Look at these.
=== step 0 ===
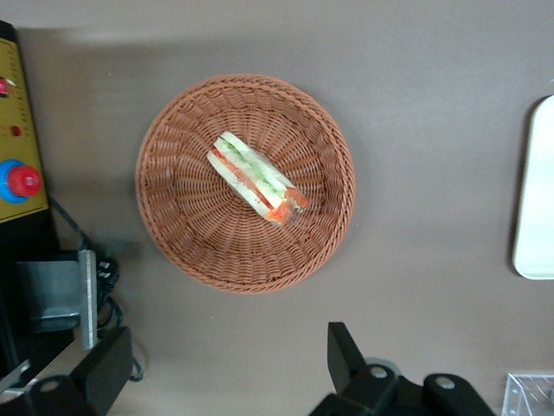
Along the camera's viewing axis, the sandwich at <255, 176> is 15.5 inches out.
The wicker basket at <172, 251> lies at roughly 18.7 inches from the camera.
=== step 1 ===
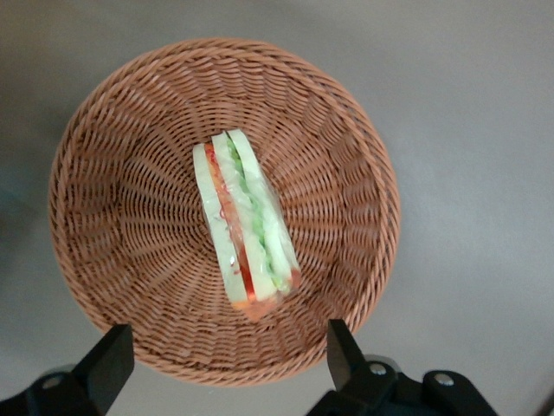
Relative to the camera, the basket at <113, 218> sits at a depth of 12.6 inches.
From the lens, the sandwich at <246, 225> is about 9.0 inches away.
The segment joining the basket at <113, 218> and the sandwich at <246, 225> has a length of 6.5 inches.
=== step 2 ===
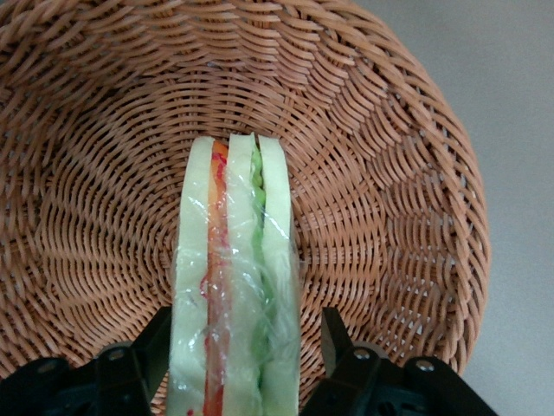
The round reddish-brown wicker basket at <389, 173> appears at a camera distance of 7.2 inches.
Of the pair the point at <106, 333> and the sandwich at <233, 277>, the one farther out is the point at <106, 333>.
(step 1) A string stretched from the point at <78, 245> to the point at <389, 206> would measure 10.6 inches.
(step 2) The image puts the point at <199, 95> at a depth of 7.6 inches.
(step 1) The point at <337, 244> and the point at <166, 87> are 8.1 inches apart.
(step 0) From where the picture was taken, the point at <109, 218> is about 20.6 inches away.
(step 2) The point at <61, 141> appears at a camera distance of 7.7 inches.
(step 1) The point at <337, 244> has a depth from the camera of 12.6 inches.
